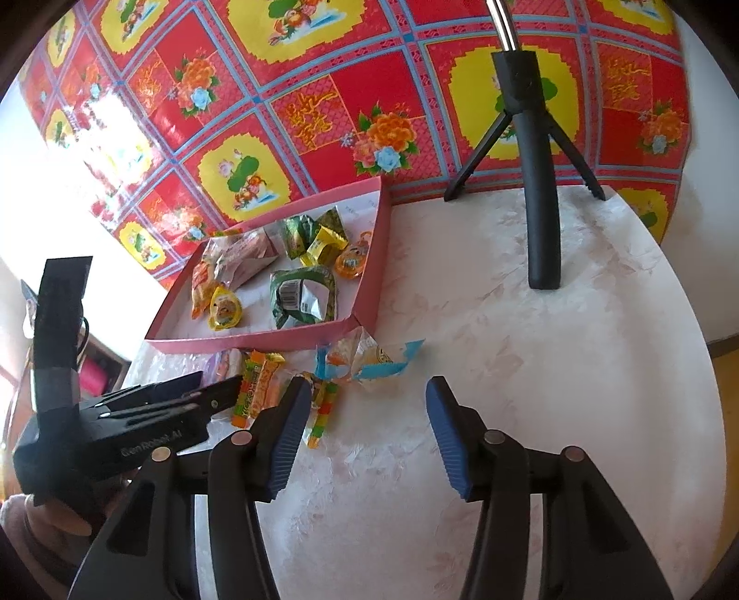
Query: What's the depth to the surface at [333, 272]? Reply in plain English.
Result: The picture puts the surface at [333, 272] at a depth of 23.4 centimeters.
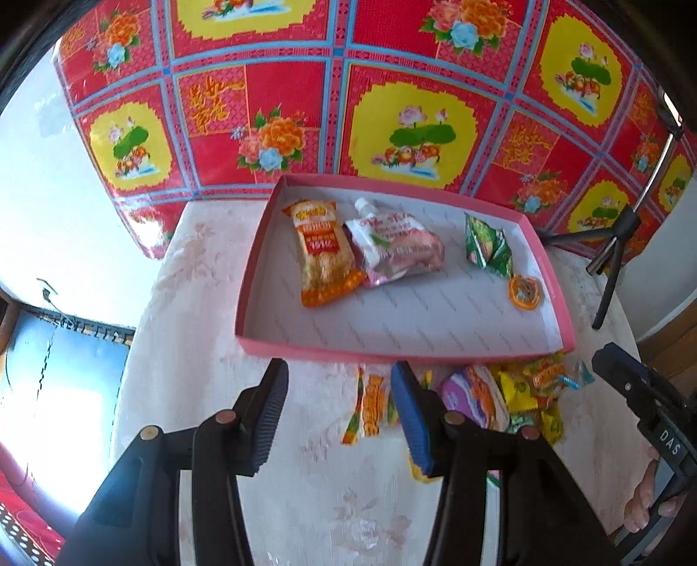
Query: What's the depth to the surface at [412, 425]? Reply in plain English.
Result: The picture puts the surface at [412, 425] at a depth of 8.2 centimeters.
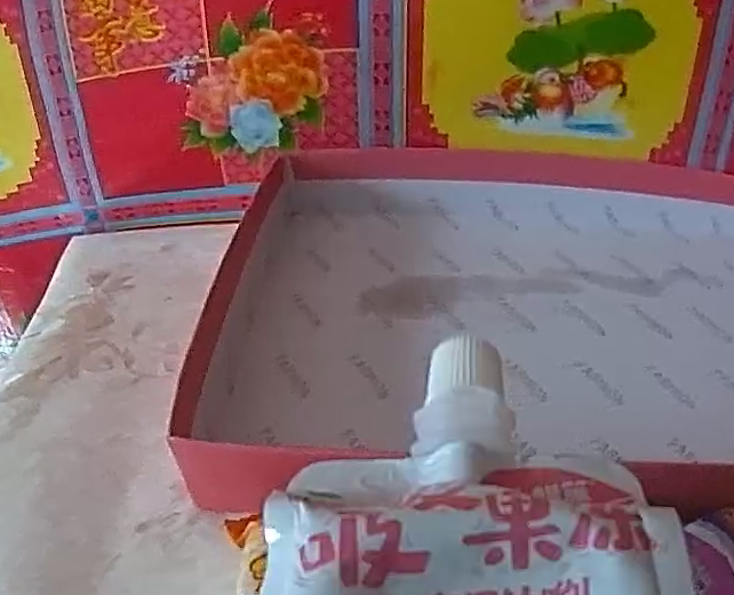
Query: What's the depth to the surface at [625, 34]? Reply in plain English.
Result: The picture puts the surface at [625, 34] at a depth of 26.5 centimeters.
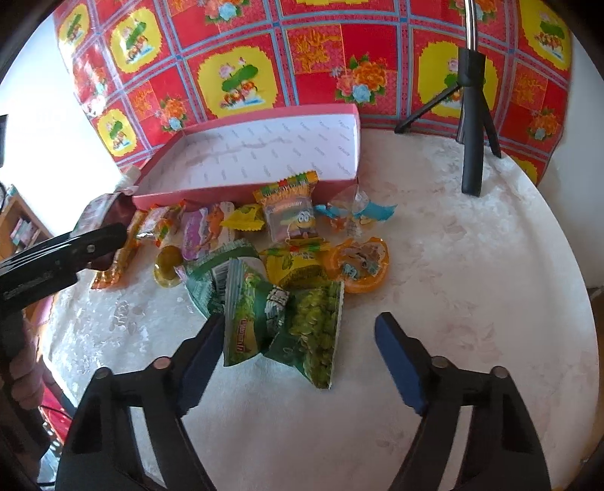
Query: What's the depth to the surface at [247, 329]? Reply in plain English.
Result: The picture puts the surface at [247, 329] at a depth of 10.7 centimeters.
